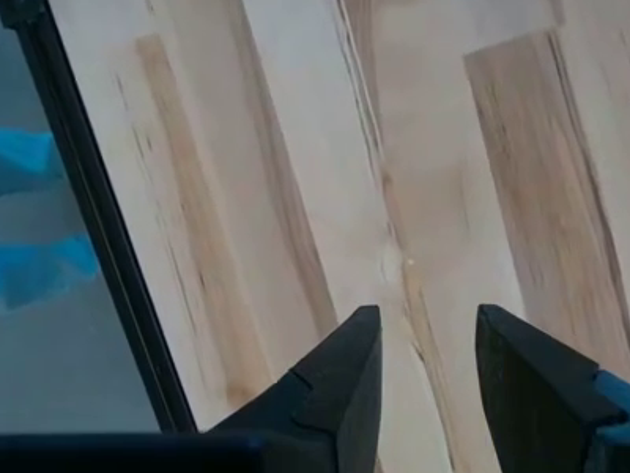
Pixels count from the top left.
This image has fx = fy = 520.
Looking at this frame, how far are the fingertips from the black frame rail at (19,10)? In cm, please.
26.4

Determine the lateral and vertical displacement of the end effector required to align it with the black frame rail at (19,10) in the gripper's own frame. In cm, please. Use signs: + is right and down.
(-18.8, -7.3)

